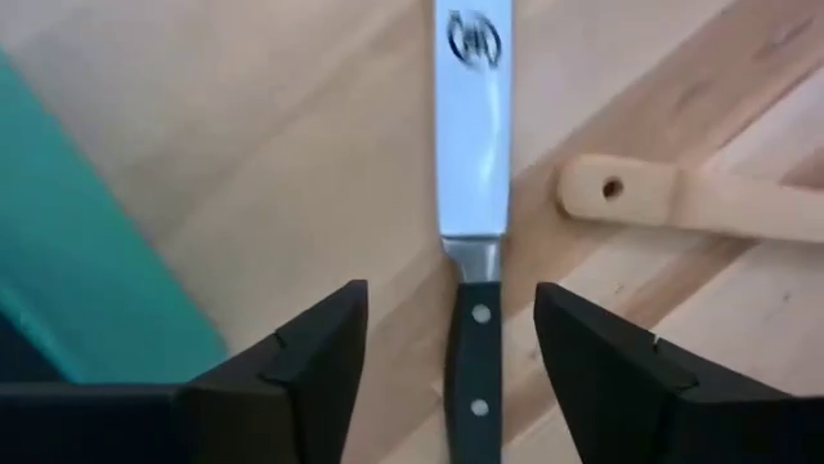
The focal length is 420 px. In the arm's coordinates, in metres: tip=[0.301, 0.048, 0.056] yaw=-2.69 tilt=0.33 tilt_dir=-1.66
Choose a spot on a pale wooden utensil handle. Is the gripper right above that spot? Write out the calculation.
Pale wooden utensil handle: at (616, 188)
Where the gripper would land: (420, 278)
Offset right in the picture ~ 0.072 m
Offset up in the picture ~ 0.033 m
Picture right, in the arm's axes = (cos(yaw), sin(yaw)) = (cos(-2.69), sin(-2.69)) = (-0.900, -0.436)
Picture up, in the arm's axes = (-sin(yaw), cos(yaw)) = (0.436, -0.900)
Move = offset right * picture right + offset up * picture up = 0.072 * (-0.900, -0.436) + 0.033 * (0.436, -0.900) = (-0.050, -0.061) m
Target = tip + move = (0.301, 0.048) + (-0.050, -0.061) = (0.251, -0.013) m
Length of the move = sqrt((-0.050)**2 + (-0.061)**2) = 0.079 m
Lined up (within 0.02 m)? 0.079 >= 0.02, so no
